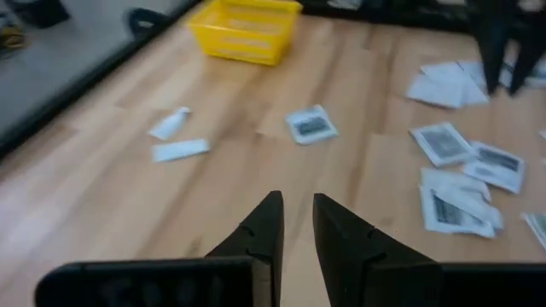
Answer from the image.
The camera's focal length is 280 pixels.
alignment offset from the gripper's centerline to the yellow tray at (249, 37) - left 4.9 cm, then up 8.1 cm
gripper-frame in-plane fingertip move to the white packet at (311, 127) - right 3.3 cm, then down 2.7 cm
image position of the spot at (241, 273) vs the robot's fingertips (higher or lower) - lower
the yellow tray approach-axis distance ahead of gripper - 33.2 cm
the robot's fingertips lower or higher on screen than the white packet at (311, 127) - lower
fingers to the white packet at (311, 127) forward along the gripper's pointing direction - 23.3 cm
